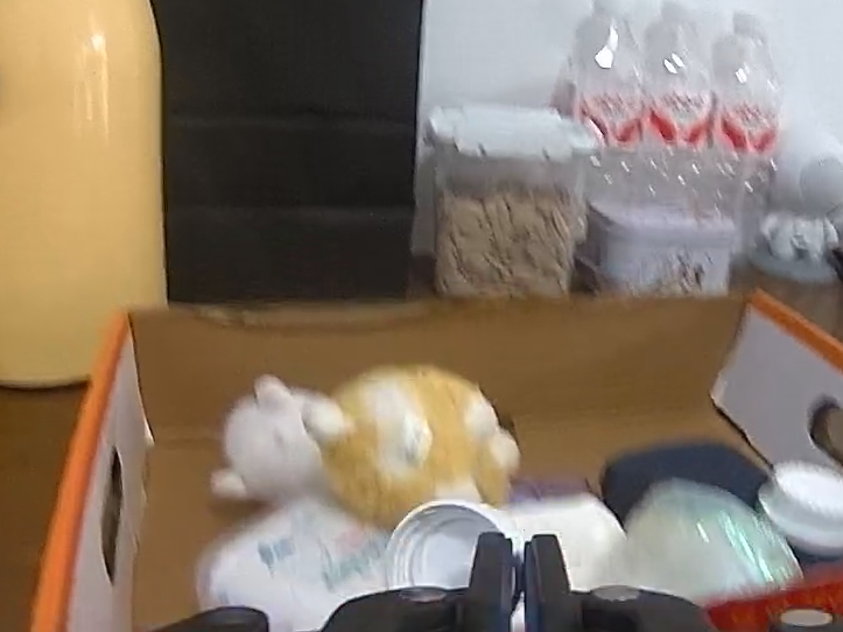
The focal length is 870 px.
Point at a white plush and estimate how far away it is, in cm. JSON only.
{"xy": [275, 462], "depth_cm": 32.7}
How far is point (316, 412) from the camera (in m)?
0.270
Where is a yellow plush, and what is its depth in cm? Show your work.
Pixel: (411, 435)
Opposite edges: (323, 460), (499, 424)
Apparent size = √((499 - 323)² + (460 - 424)²) = 180 px
Real size ≈ 6.0 cm
Depth = focal length · real size / apparent size = 870 · 6.0 / 180 = 29.0 cm
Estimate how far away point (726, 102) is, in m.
0.707
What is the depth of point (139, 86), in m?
0.434
